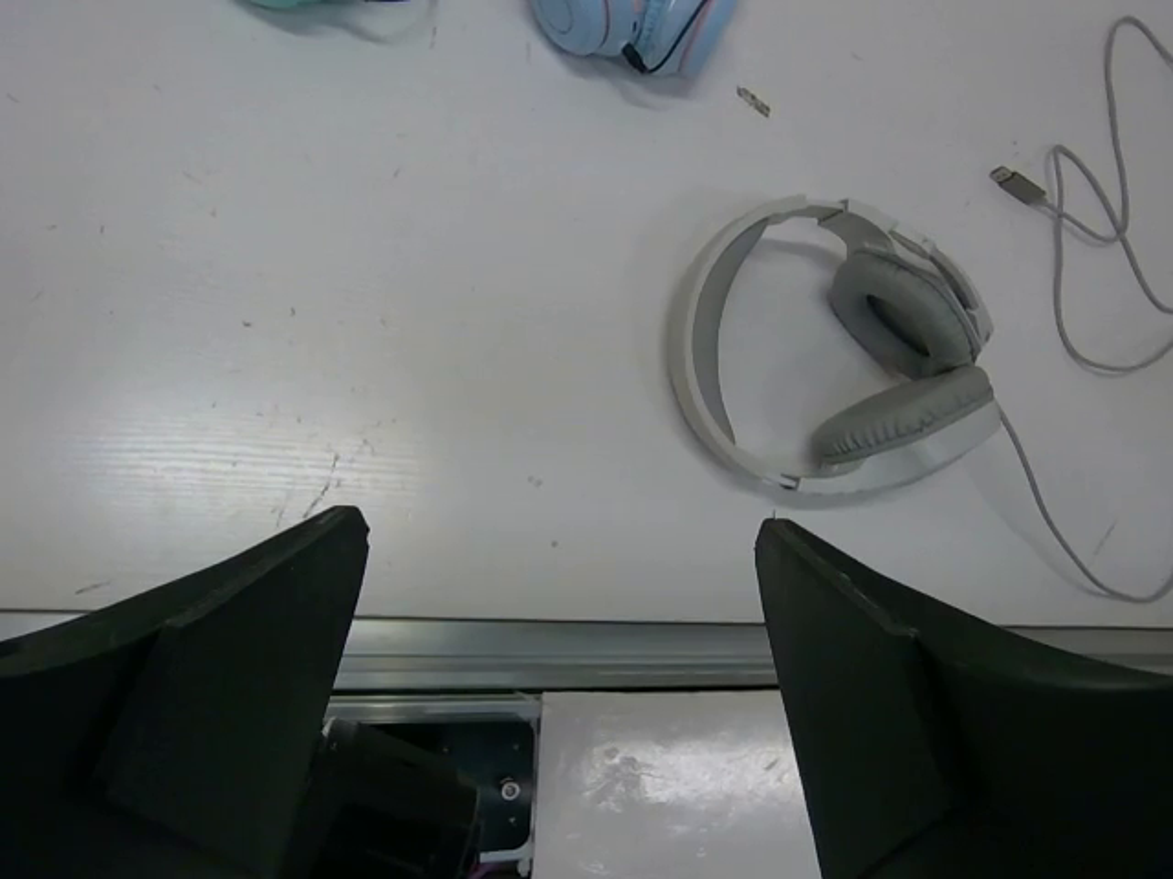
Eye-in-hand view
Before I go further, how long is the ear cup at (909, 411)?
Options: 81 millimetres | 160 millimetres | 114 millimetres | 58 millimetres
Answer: 114 millimetres
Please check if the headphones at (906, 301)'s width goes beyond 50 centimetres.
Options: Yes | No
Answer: No
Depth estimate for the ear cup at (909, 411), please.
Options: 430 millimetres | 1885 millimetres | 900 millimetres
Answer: 430 millimetres
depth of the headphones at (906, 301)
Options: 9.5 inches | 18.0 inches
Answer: 18.0 inches
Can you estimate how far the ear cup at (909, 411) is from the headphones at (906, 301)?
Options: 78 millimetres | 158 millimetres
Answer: 78 millimetres
